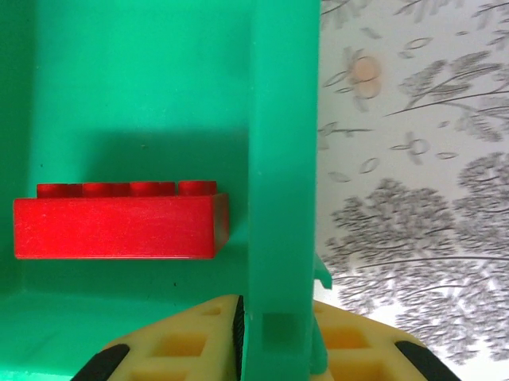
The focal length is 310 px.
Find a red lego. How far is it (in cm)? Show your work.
Location: (92, 220)
Edge pixels: (120, 183), (121, 259)
Size in pixels = sqrt((121 - 120)**2 + (259 - 183)**2) = 76 px
True size ~ 2.5 cm
Distance from the camera = focal length * true size / size in pixels = 310 * 2.5 / 76 = 10.2 cm
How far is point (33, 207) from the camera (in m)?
0.094
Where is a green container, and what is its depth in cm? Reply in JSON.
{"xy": [122, 90], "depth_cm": 12.5}
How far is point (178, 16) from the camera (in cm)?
12.2
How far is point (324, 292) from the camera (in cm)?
12.4
